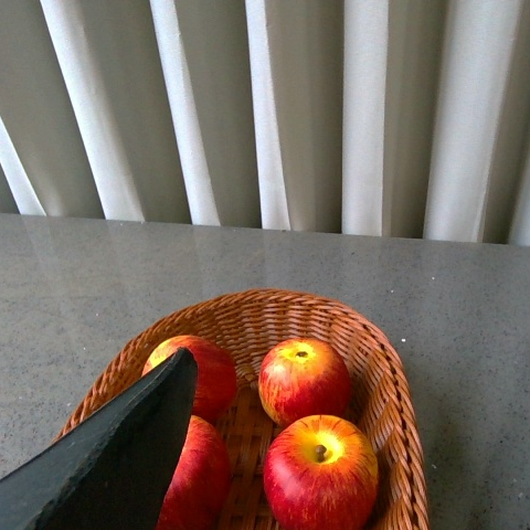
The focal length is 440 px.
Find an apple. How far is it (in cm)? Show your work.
Position in the image: (320, 466)
Edges: (263, 472), (378, 472)
Size in pixels = 378 - 263 = 115 px
Physical size ≈ 6.9 cm
Distance = focal length * physical size / size in pixels = 440 * 6.9 / 115 = 26.4 cm
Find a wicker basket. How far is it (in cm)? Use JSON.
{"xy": [248, 320], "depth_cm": 42.6}
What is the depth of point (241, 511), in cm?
29.8
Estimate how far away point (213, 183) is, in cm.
66.3
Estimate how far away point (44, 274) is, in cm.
59.7
